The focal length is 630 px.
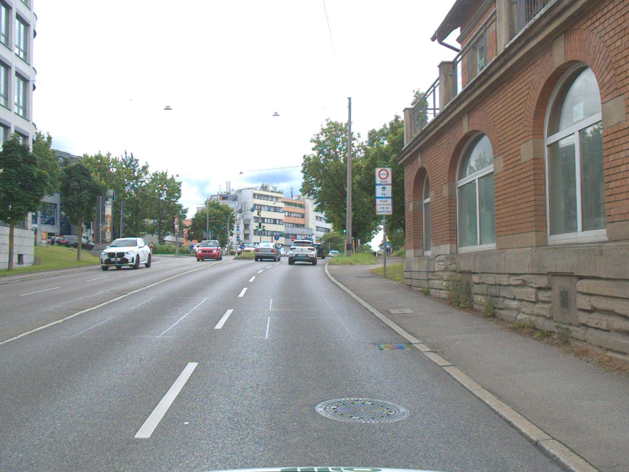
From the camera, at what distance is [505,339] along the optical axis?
30.9 feet

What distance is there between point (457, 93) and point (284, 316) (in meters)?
6.83

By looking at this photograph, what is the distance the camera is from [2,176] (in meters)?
30.5

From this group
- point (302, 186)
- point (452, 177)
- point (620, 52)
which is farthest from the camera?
point (302, 186)

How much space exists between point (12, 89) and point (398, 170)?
25.0 m

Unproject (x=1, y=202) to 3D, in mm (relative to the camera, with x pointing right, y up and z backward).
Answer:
(-15348, 1577, -30733)

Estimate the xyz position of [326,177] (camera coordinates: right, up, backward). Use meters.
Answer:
(1.05, 4.74, -54.39)

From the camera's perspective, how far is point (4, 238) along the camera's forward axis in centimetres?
3562

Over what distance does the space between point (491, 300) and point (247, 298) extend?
6.73 metres

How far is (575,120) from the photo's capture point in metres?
9.20

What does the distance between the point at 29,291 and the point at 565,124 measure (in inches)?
628

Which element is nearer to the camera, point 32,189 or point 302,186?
point 32,189

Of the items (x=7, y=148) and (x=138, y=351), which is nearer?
(x=138, y=351)

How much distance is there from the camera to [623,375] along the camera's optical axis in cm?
692

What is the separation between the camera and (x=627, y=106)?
7.39m

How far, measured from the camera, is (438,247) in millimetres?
16204

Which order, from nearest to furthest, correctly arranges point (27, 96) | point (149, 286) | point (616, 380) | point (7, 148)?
point (616, 380), point (149, 286), point (7, 148), point (27, 96)

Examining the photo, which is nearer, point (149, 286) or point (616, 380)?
point (616, 380)

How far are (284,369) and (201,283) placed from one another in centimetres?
1397

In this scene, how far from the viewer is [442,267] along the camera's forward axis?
1556 cm

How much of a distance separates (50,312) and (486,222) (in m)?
9.22

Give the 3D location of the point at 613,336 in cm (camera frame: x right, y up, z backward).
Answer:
(355, -113, -766)

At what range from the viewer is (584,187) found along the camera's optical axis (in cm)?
886
